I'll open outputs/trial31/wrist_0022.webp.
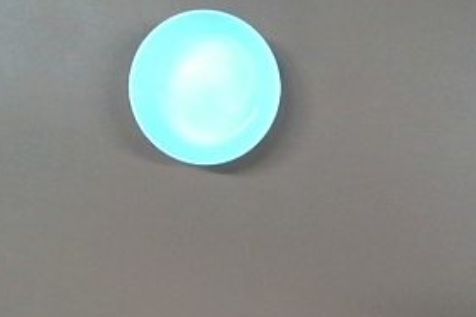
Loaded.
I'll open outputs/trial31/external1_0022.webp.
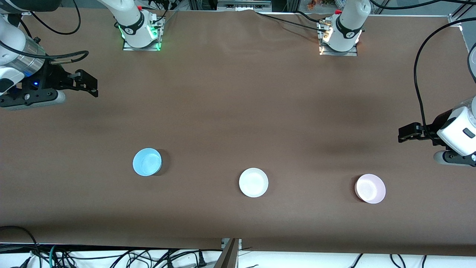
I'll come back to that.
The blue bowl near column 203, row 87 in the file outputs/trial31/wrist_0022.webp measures 12.4 centimetres across.
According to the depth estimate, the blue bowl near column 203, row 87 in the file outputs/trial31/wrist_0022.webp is 55.0 centimetres from the camera.
